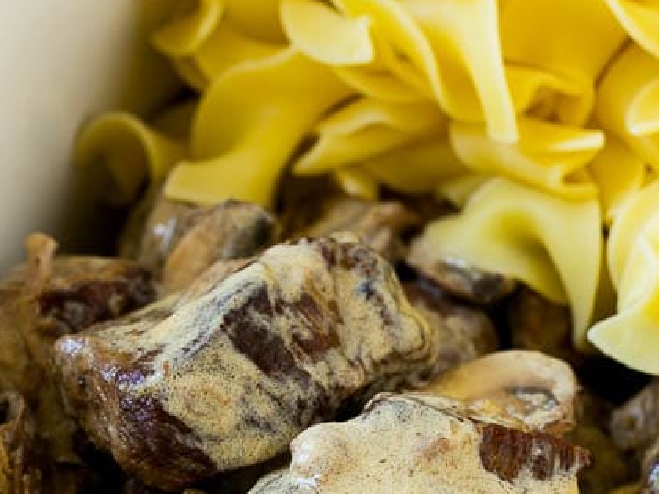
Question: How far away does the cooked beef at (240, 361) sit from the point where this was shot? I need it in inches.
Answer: That's 17.3 inches.

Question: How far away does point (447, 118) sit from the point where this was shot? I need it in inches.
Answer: That's 20.9 inches.

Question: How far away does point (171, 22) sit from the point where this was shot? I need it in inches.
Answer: That's 21.0 inches.

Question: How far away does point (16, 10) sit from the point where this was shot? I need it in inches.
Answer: That's 19.2 inches.

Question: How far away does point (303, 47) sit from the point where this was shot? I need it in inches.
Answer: That's 20.4 inches.

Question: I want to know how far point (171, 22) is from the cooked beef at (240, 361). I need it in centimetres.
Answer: 11.8 centimetres

